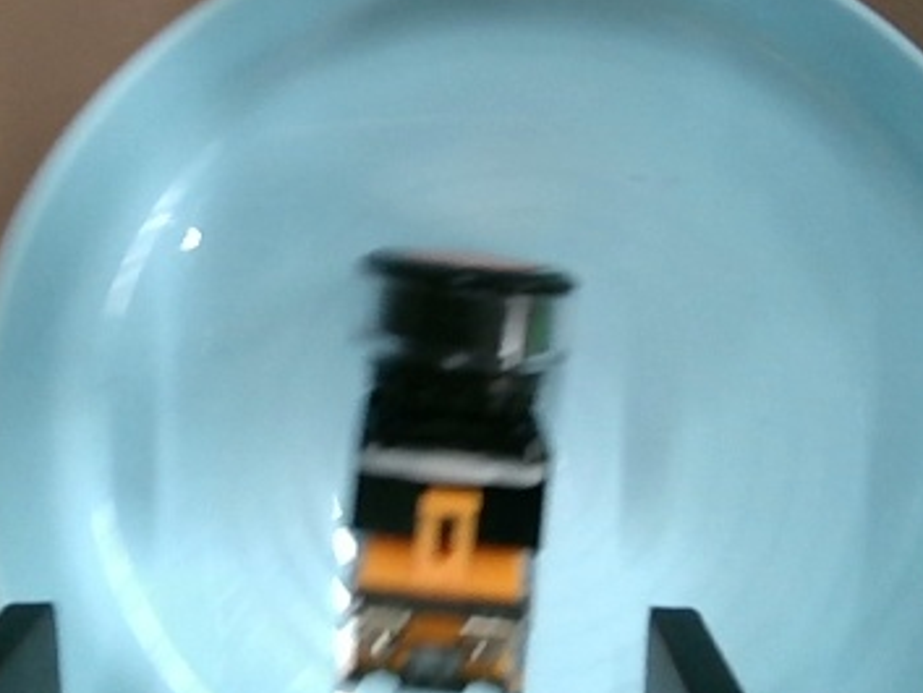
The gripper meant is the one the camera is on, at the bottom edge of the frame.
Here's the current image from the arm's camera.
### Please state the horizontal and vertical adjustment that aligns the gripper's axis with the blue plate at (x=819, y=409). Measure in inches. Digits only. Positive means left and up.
(-3, 1)

